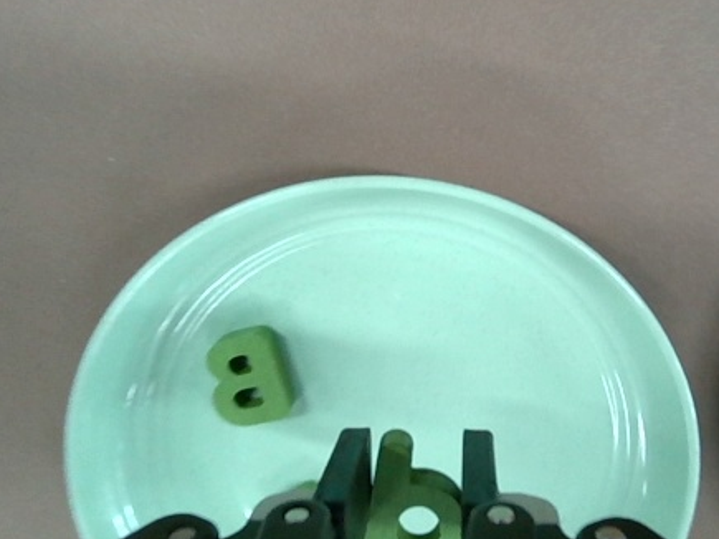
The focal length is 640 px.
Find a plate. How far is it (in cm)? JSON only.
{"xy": [437, 311], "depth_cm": 20.6}
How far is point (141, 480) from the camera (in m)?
0.213
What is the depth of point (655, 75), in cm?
19.4
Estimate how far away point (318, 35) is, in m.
0.191
